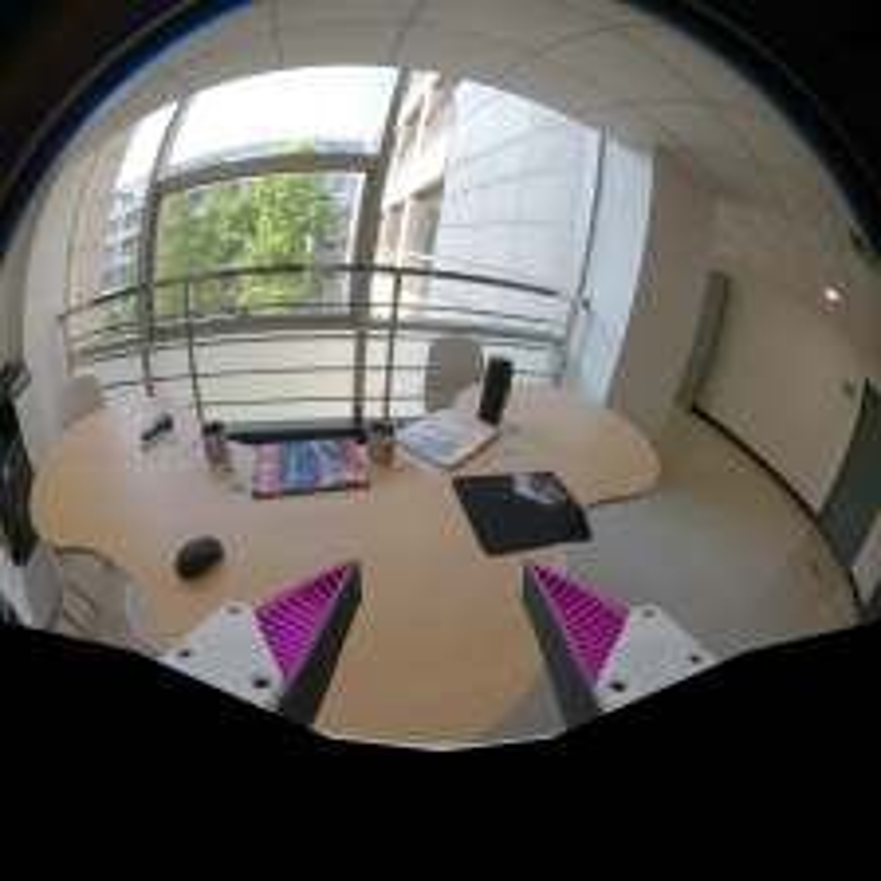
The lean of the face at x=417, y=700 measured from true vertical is 90°.
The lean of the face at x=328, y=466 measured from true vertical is 89°.
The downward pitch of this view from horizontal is 31°.
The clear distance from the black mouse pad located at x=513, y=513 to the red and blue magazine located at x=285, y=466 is 20 cm.
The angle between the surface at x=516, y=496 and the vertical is 90°.
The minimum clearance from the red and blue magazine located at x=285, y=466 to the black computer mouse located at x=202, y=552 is 17 cm.
